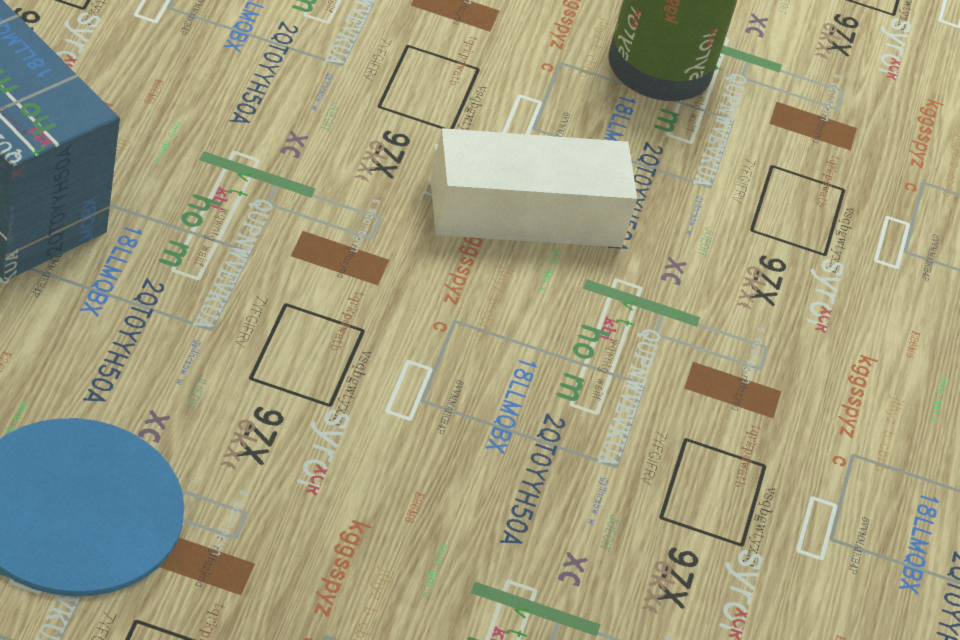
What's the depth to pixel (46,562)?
1.24 meters.
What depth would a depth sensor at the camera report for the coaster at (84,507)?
1.26 meters.
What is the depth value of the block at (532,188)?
1.40 meters.
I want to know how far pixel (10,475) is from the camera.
1.27 meters.
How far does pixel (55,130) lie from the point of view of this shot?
1.31 meters.
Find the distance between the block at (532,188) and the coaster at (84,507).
0.29 meters.
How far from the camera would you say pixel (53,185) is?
1.32 meters.
